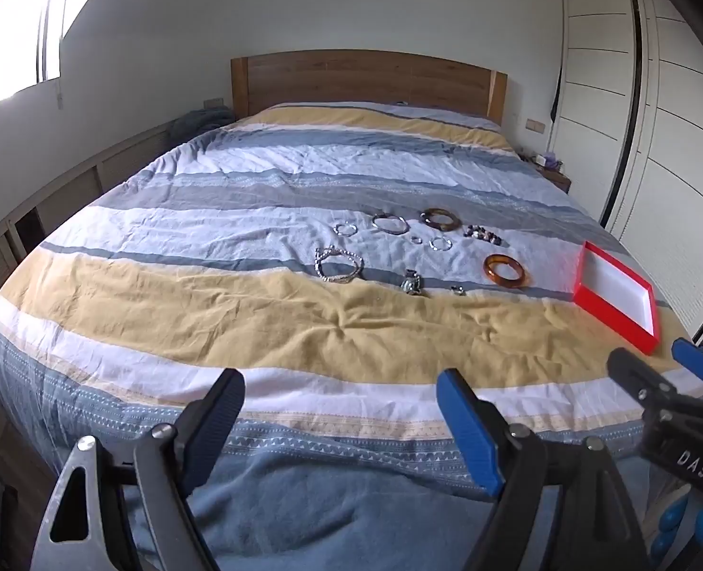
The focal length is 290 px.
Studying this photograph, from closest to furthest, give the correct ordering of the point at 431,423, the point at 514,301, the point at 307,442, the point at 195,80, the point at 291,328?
1. the point at 307,442
2. the point at 431,423
3. the point at 291,328
4. the point at 514,301
5. the point at 195,80

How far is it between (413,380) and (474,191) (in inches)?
24.81

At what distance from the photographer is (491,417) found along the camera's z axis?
3.15 inches

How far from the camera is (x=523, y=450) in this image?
6.2 centimetres

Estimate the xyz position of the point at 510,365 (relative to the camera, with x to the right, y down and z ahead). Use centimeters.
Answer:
(18.7, 9.2, 29.8)

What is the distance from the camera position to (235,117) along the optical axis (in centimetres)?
167.9

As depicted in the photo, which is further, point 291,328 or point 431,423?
point 291,328

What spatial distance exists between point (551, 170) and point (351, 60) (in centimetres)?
151.6

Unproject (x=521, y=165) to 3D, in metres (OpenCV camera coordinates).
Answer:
(0.785, -0.555, 1.104)

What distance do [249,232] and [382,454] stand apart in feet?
1.337

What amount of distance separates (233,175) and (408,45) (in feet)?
5.080

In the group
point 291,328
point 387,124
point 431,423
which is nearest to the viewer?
point 431,423

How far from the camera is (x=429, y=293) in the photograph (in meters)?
0.393

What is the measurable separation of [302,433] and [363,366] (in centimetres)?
9.9

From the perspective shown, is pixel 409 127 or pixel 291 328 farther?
pixel 409 127

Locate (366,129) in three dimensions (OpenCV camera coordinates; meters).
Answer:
(0.078, -0.765, 1.285)

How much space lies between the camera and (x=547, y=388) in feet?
0.892

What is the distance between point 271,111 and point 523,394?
168.6cm

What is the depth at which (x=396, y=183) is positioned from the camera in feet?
2.375

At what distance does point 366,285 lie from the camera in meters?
0.378

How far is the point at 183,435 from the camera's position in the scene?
6.5cm

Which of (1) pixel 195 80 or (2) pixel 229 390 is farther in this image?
(1) pixel 195 80

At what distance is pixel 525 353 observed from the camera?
0.312 m
